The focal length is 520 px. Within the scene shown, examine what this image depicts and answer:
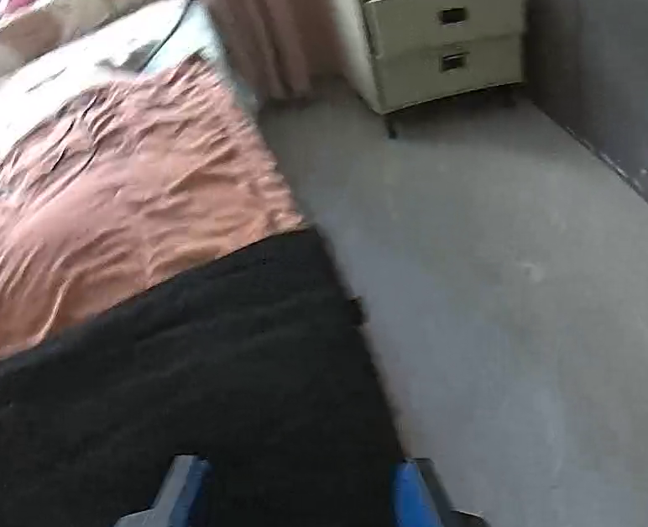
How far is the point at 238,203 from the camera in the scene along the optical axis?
1.365 ft

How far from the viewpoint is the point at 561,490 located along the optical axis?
2.052 ft

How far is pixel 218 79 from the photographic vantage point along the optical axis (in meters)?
0.660

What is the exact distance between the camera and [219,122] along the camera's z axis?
0.541 m

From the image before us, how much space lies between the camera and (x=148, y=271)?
0.361 meters

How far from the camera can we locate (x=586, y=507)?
598 millimetres

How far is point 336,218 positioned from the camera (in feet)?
3.748

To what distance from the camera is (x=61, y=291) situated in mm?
353
